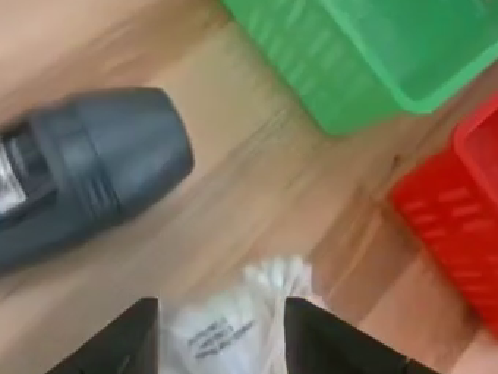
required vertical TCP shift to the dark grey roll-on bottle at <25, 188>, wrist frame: up by 2.1 cm
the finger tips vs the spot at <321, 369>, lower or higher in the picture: higher
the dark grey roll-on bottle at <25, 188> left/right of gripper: left
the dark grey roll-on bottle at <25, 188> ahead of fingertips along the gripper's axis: 3.7 cm
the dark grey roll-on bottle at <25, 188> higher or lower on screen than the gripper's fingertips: higher
